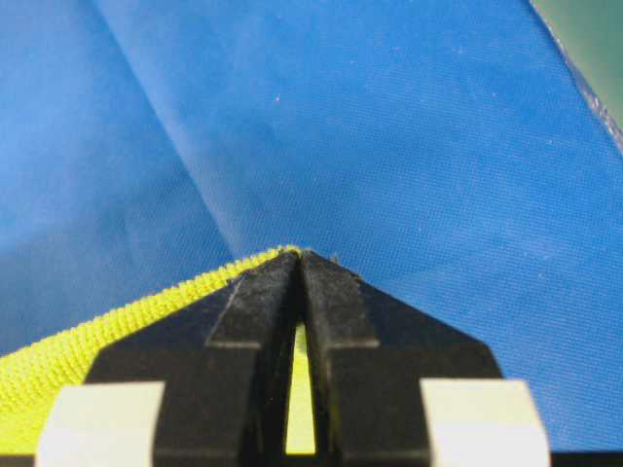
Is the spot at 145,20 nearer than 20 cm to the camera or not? No.
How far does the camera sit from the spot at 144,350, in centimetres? ~9 cm.
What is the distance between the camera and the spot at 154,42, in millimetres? ~288 mm.
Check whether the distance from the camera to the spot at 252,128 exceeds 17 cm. Yes.
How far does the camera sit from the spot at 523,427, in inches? ~3 in.
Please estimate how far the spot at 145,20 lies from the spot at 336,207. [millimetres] ~125 mm.
